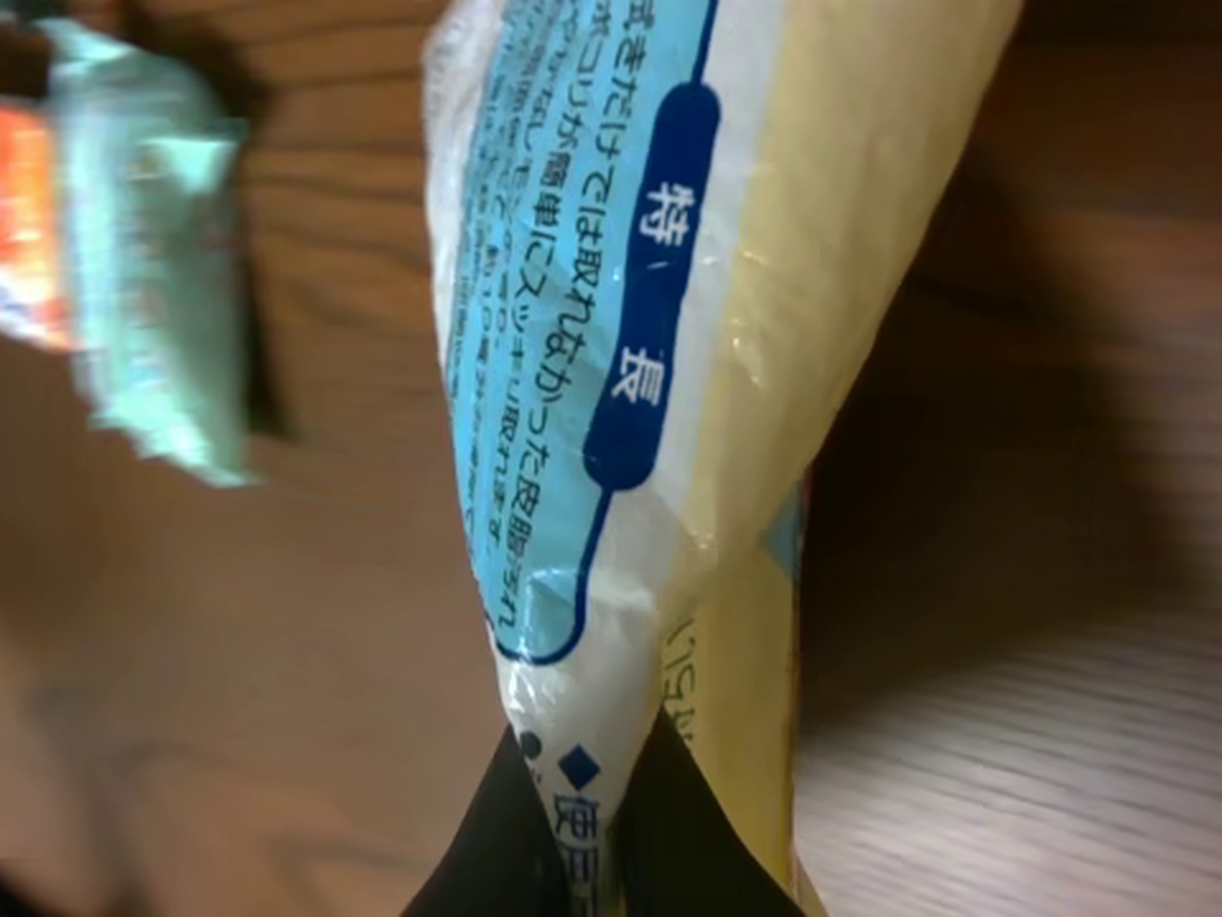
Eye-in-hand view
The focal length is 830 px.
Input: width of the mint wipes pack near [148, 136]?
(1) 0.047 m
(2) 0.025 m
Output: (1)
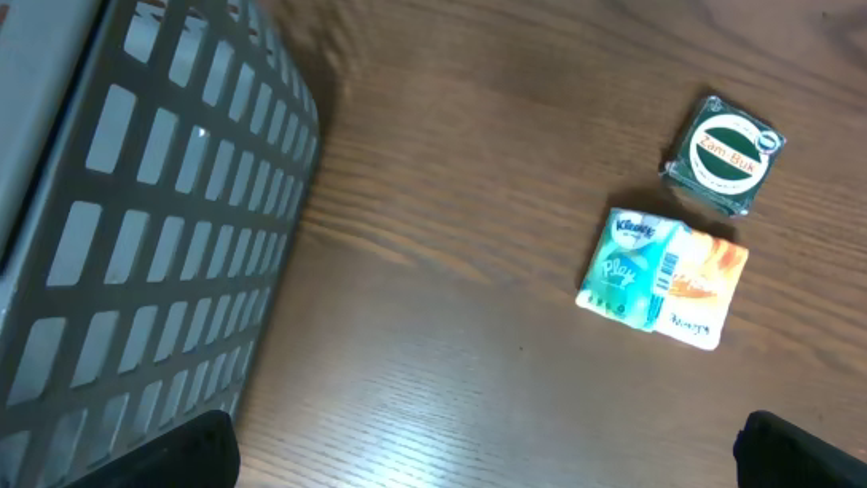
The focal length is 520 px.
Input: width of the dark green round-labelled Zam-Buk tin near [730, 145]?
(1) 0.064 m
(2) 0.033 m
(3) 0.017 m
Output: (1)
